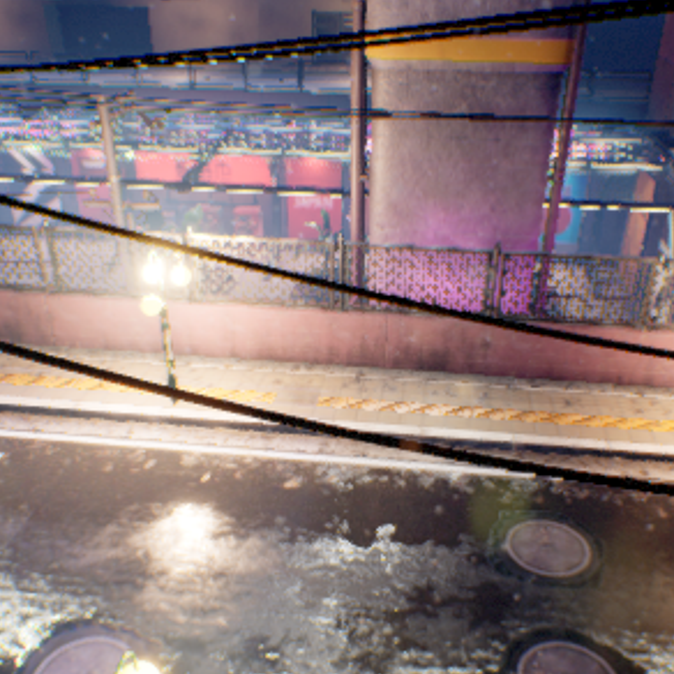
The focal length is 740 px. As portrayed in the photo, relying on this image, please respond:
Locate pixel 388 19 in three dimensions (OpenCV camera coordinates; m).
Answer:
(0.84, -4.88, 12.08)

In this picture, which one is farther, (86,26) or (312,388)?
(86,26)

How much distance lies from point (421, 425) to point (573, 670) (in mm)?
4596

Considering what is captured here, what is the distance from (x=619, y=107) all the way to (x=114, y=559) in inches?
1188

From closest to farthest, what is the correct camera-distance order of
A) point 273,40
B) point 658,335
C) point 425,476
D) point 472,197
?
point 425,476
point 658,335
point 472,197
point 273,40

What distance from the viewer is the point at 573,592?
8.35 m

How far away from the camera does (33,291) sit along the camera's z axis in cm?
1314

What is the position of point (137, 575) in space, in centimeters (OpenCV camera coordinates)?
(-237, 288, 864)

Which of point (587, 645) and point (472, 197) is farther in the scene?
point (472, 197)

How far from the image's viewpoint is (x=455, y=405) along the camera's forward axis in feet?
38.8

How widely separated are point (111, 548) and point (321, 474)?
3019 mm

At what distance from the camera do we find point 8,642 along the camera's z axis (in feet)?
25.4

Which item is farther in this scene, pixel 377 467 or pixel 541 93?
pixel 541 93

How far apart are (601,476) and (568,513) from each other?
25.3 ft

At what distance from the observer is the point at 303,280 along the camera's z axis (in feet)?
11.1

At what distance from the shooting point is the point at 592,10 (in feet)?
12.2

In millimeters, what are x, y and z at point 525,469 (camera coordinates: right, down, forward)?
(659, 472, 2523)

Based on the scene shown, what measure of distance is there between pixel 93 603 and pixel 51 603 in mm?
471

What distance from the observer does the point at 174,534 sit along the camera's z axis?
9314 millimetres

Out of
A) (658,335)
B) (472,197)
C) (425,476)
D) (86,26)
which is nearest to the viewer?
(425,476)

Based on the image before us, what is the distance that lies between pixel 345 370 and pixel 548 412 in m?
3.50

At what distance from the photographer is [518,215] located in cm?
1309

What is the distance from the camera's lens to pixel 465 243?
13.4 metres
